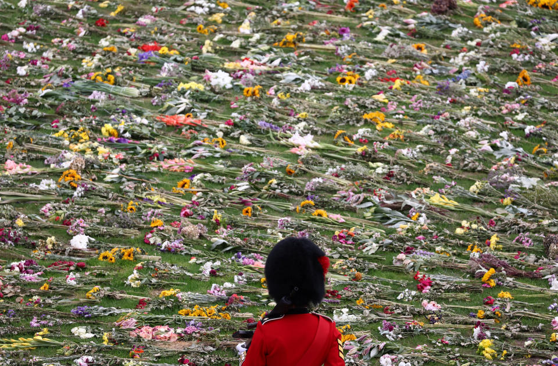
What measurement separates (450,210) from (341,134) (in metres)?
3.05

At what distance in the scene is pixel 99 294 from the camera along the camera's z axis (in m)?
7.54

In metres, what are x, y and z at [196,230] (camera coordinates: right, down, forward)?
(-1.27, 0.72, 9.09)

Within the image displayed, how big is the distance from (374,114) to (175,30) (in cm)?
665

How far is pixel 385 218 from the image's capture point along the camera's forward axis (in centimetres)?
984

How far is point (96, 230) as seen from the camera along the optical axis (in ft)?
29.8

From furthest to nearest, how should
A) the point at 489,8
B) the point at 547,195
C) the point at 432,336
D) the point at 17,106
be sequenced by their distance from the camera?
the point at 489,8 → the point at 17,106 → the point at 547,195 → the point at 432,336

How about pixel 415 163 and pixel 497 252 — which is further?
pixel 415 163

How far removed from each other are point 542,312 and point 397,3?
12.3 m

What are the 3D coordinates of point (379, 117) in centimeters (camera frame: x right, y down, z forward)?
(215, -139, 1262)

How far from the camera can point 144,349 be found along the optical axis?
6.55 m

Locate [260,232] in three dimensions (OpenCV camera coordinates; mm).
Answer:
(-295, 772, 9258)

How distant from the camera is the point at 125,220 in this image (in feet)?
30.6

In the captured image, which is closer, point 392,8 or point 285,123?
point 285,123

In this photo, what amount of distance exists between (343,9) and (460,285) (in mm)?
11487

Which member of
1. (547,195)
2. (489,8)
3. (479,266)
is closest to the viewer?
(479,266)

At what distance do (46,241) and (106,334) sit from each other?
2.55m

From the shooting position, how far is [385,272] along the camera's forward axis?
27.8 ft

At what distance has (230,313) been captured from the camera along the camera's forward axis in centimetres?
734

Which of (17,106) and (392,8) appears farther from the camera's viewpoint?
(392,8)

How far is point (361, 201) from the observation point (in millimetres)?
10195

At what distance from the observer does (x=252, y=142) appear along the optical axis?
1202 cm

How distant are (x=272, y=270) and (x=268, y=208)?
550cm
